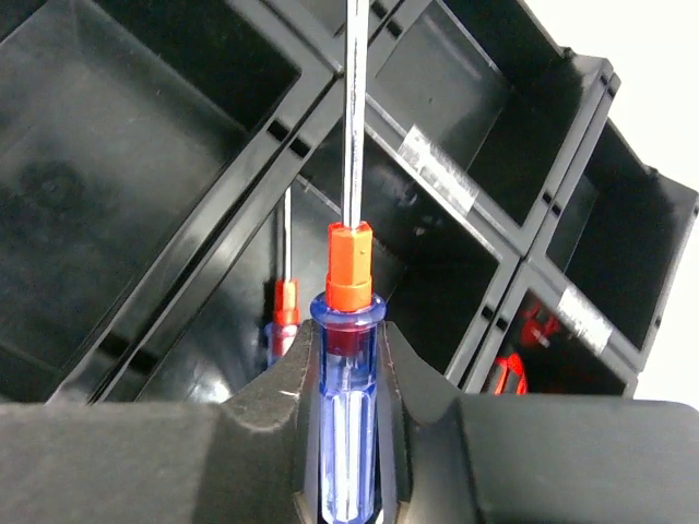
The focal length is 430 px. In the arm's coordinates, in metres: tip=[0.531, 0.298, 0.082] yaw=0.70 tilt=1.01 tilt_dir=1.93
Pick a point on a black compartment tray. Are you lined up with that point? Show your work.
Black compartment tray: pixel (498, 235)
Where the gripper would land if lowered straight down: (348, 332)
Error right in the image ≈ 0.085 m
Error up in the image ≈ 0.040 m
Image right, in the arm's axes = (cos(yaw), sin(yaw)) = (cos(0.70), sin(0.70)) = (0.765, 0.644)
Image up, in the arm's axes = (-sin(yaw), cos(yaw)) = (-0.644, 0.765)
Move = error right · image right + error up · image up = 0.085 · (0.765, 0.644) + 0.040 · (-0.644, 0.765) = (0.039, 0.085) m
Goal = tip + move = (0.531, 0.298) + (0.039, 0.085) = (0.570, 0.383) m
Distance to move = √(0.039² + 0.085²) = 0.094 m
Lined up (within 0.02 m)? 0.094 ≥ 0.02, so no
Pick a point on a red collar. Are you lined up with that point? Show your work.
Red collar: pixel (350, 270)
Where the gripper would land if lowered straight down: (348, 332)
Error right in the image ≈ -0.012 m
Error up in the image ≈ 0.020 m
Image right, in the arm's axes = (cos(yaw), sin(yaw)) = (cos(0.70), sin(0.70)) = (0.765, 0.644)
Image up, in the arm's axes = (-sin(yaw), cos(yaw)) = (-0.644, 0.765)
Move = error right · image right + error up · image up = -0.012 · (0.765, 0.644) + 0.020 · (-0.644, 0.765) = (-0.022, 0.008) m
Goal = tip + move = (0.531, 0.298) + (-0.022, 0.008) = (0.509, 0.306) m
Distance to move = √((-0.022)² + 0.008²) = 0.023 m
Lined up (within 0.02 m)? 0.023 ≥ 0.02, so no
